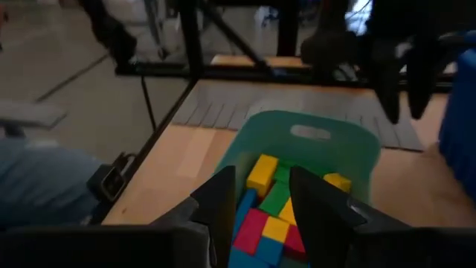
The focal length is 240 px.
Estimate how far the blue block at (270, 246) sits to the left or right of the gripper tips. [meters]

0.027 m right or so.

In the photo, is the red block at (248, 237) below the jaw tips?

Yes.

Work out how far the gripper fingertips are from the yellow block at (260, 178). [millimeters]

The fingertips are 266 mm from the yellow block at (260, 178).

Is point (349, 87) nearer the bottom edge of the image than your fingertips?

No.

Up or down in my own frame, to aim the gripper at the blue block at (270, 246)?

In the gripper frame, pointing straight at the blue block at (270, 246) requires the gripper to move down.

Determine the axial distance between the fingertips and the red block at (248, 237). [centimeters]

Something like 15.0 cm.

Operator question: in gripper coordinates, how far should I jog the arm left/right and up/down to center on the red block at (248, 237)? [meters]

To line the gripper up with the red block at (248, 237) in its own frame, it should move 0.001 m right and 0.178 m down.

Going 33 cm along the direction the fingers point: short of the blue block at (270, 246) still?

no

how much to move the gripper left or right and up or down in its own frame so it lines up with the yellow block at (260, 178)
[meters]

To center the yellow block at (260, 178) on the tool axis, the gripper moves 0.021 m right and 0.136 m down.

